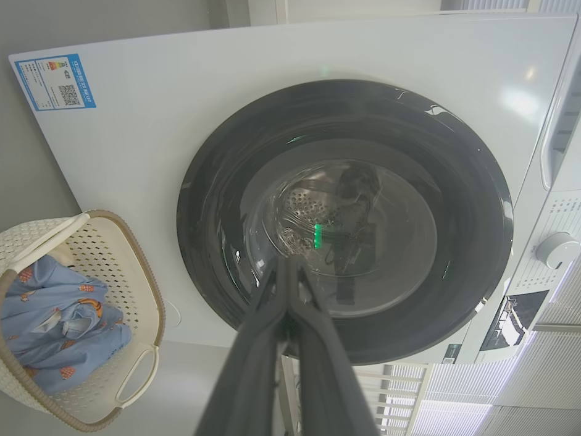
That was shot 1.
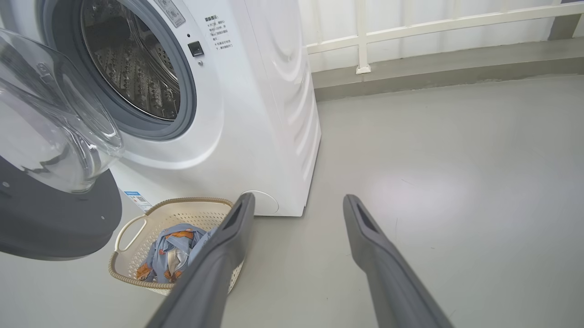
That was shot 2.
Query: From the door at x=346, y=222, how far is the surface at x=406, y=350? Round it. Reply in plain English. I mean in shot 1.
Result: Estimated: 9 in.
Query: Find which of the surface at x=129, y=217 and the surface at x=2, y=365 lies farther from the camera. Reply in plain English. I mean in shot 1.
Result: The surface at x=129, y=217 sits farther back.
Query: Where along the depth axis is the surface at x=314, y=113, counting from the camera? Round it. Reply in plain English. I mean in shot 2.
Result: 30 in or so.
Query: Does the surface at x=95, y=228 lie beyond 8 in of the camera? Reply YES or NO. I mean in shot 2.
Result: YES
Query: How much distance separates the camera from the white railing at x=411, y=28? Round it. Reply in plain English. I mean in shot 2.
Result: I'd estimate 40 in.
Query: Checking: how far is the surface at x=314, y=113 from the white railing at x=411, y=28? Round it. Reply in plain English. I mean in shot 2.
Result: About 28 in, straight-line.
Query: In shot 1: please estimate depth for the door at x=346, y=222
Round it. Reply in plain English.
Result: The camera is 19 in from the door at x=346, y=222.
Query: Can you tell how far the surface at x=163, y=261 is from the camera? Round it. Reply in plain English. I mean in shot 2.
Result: The surface at x=163, y=261 sits about 20 in away.
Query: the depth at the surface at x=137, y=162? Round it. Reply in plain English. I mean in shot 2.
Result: About 23 in.
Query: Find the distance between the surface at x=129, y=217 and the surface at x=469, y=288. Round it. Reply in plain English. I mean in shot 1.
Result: It's about 21 in.
